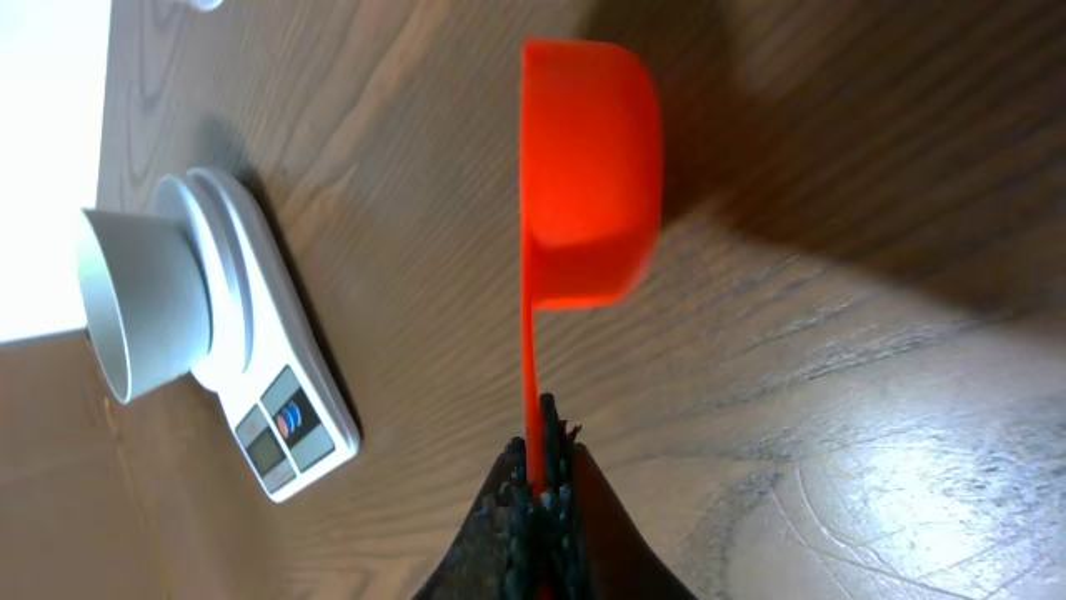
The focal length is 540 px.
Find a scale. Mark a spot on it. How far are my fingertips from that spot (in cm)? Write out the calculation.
Where the fingertips would meet: at (526, 496), depth ≈ 9.5 cm
Scale: at (257, 365), depth ≈ 33.2 cm
Ahead = object depth - fingertip depth = 33.2 - 9.5 = 23.7 cm
Right of the fingertips ≈ -16.7 cm
Down from the fingertips ≈ 0.7 cm
Total distance = √(ahead² + right² + down²) = √(23.7² + (-16.7)² + 0.7²) = 29.0 cm
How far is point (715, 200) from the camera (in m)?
0.143
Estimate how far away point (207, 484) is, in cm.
56.8
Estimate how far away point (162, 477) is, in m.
0.722
